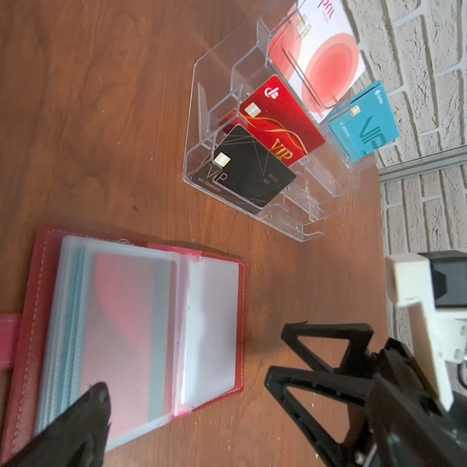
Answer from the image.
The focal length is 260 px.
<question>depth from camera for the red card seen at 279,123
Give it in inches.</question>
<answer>Approximately 8.1 in.</answer>
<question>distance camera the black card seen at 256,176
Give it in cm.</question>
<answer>Approximately 22.1 cm.</answer>
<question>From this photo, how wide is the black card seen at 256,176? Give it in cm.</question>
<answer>Approximately 4.3 cm.</answer>
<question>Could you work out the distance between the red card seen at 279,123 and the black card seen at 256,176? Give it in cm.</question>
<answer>Approximately 4.2 cm.</answer>
